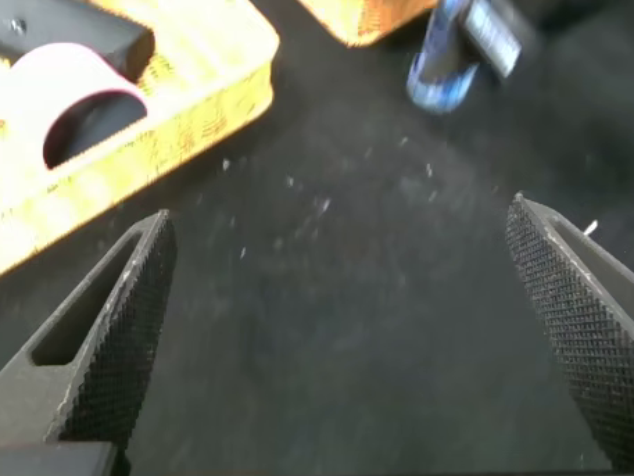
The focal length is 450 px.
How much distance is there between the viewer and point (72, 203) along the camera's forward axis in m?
0.313

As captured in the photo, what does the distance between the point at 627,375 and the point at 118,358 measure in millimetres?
92

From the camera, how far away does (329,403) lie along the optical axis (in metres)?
0.315

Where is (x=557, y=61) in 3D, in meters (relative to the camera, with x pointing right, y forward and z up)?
(0.252, 0.472, 0.185)

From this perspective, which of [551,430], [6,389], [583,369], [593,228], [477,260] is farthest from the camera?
[593,228]

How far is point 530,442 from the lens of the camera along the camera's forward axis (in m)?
0.321

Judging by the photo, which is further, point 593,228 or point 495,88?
point 495,88

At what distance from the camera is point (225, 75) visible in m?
0.333

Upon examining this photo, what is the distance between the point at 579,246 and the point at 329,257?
0.261m

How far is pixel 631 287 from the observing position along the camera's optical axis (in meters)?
0.089

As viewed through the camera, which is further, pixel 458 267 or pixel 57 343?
pixel 458 267

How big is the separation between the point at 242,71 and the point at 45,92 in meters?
0.135

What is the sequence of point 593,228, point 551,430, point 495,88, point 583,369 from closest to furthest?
point 583,369 → point 551,430 → point 593,228 → point 495,88

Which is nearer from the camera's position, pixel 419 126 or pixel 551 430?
pixel 551 430

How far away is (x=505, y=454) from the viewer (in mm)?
316

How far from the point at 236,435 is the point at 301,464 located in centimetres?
4.7

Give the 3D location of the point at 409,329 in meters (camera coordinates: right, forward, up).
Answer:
(0.070, 0.342, -0.069)

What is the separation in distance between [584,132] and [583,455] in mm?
291

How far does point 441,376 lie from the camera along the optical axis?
1.087ft

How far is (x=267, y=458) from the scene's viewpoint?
0.971ft

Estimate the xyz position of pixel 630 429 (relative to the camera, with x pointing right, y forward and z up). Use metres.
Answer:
(0.056, 0.081, -0.034)

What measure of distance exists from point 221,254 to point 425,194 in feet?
0.592

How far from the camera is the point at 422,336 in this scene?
1.120ft
